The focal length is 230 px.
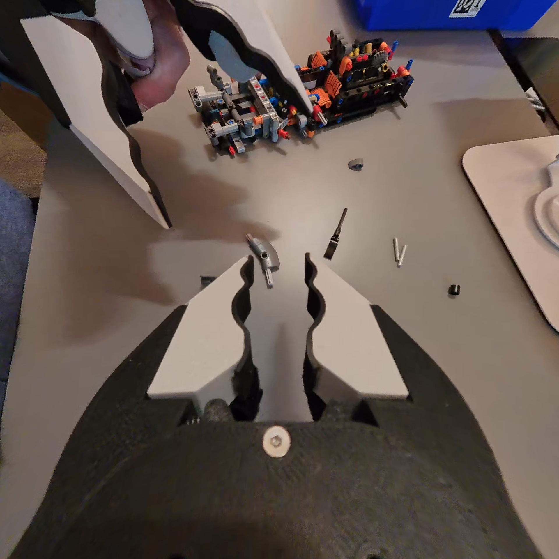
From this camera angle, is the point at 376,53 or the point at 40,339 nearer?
the point at 40,339

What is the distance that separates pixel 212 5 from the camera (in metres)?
0.120

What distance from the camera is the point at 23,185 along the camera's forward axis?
1.094 m

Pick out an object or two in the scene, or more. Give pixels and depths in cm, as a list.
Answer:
- dense half-built model [302, 93]: 14.7 cm
- bench [302, 193]: 24.5 cm

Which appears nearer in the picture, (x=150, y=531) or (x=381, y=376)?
(x=150, y=531)

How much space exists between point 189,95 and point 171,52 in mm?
104

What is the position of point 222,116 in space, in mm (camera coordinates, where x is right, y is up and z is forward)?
(-60, 172, 248)

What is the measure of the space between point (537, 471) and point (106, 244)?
1.310ft

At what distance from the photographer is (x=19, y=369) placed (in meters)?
0.178

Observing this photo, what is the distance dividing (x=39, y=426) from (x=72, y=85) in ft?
0.718

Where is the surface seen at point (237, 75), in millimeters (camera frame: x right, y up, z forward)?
(-30, 147, 169)

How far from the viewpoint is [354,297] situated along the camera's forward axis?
98 mm

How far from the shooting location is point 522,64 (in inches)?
13.10

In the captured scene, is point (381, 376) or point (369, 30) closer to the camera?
point (381, 376)

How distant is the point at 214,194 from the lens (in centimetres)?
23.7

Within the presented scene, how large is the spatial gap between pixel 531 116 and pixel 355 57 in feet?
0.804

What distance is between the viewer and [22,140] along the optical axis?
3.835 ft

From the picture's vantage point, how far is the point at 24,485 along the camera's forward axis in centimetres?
15.7
